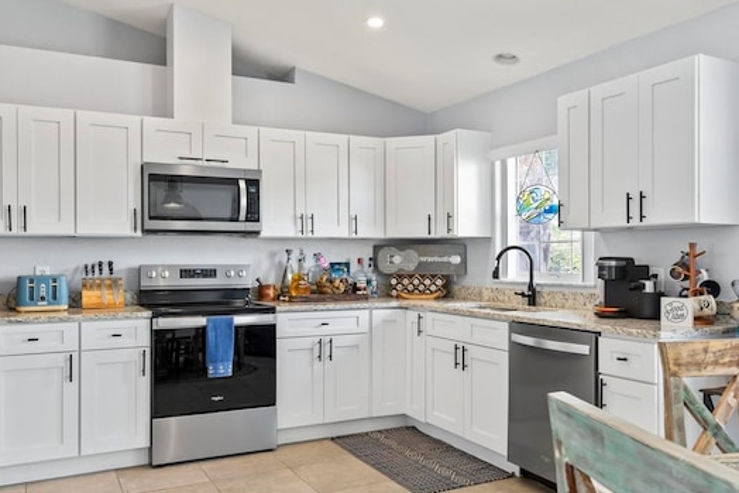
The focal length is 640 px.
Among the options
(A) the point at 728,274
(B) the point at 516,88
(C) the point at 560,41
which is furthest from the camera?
(B) the point at 516,88

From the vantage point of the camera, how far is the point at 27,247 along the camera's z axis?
4108 mm

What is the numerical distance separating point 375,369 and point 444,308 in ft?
2.39

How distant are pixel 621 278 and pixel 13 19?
13.5 ft

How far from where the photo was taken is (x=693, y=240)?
3321mm

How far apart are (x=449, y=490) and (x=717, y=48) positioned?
2.61 meters

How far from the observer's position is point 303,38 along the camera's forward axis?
446 cm

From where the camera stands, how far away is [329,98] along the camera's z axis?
5.12 m

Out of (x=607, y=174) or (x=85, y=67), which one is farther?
(x=85, y=67)

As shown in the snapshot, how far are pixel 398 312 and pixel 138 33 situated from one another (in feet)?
9.02

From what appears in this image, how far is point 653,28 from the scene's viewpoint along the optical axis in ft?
11.5

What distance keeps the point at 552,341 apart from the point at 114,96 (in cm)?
322

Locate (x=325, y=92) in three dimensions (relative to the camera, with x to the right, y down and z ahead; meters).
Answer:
(-0.35, -1.22, 5.11)

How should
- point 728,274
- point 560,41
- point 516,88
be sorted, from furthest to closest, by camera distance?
point 516,88 → point 560,41 → point 728,274

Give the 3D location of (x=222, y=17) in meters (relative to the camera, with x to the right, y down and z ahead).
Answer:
(-1.01, -1.56, 4.37)

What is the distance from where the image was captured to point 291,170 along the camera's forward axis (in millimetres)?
4579

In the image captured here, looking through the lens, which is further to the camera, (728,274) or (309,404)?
(309,404)

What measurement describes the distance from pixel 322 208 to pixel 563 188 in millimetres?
1754

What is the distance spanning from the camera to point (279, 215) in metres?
4.55

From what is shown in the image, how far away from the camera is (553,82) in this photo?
4.19 metres

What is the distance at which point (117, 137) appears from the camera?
13.3 feet

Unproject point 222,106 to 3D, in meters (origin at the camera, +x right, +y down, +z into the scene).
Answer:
(-1.02, -0.96, 4.41)

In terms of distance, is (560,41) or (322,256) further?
(322,256)
